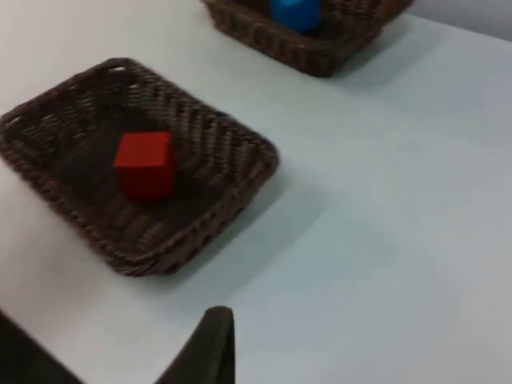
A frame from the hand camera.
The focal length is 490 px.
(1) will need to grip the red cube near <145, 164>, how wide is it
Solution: To fit around the red cube near <145, 164>, the fingers should spread 0.056 metres.
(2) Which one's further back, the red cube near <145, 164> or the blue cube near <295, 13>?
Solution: Of the red cube near <145, 164> and the blue cube near <295, 13>, the camera is farther from the blue cube.
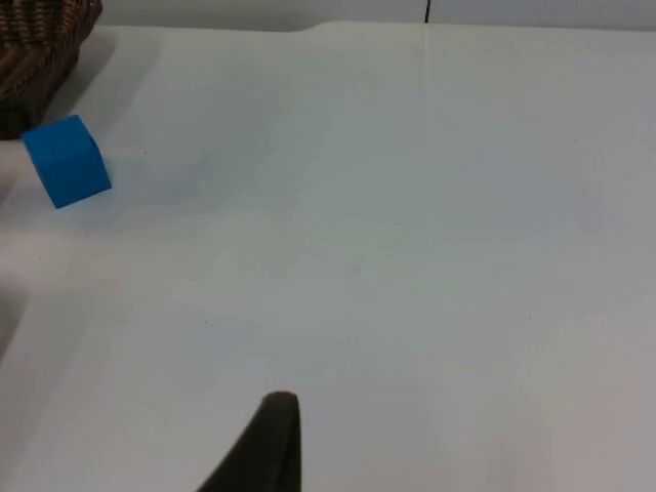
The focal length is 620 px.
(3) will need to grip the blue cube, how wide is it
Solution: To fit around the blue cube, the fingers should spread 0.050 metres.
